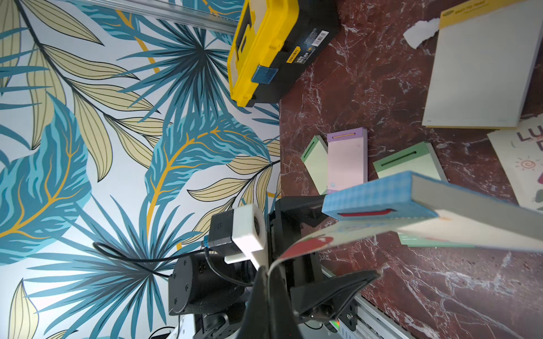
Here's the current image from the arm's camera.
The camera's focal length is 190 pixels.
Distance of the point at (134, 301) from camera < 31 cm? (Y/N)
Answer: N
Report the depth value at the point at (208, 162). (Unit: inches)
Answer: Looks like 26.7 in.
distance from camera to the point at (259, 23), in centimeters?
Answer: Approximately 41.6 cm.
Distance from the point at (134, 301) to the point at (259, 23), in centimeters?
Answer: That's roughly 82.9 cm.
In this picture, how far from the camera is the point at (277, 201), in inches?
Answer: I'd say 9.8 in.
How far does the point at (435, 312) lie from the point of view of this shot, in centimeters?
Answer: Somewhere near 30.9 cm.
